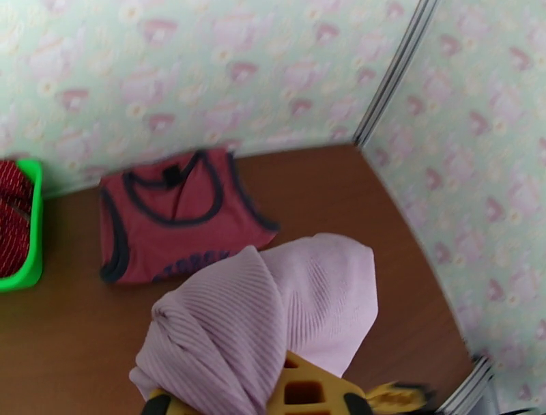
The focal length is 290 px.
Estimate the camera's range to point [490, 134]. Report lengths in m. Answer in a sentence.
The estimated depth of point [490, 134] from the camera is 0.44m.
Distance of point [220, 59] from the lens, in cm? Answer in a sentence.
In this image, the depth of point [220, 59] is roughly 46cm.
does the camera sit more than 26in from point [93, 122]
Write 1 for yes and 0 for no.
0
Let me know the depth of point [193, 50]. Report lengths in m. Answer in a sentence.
Seen from the camera, point [193, 50] lies at a depth of 0.42m.
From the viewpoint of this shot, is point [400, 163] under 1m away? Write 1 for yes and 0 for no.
1
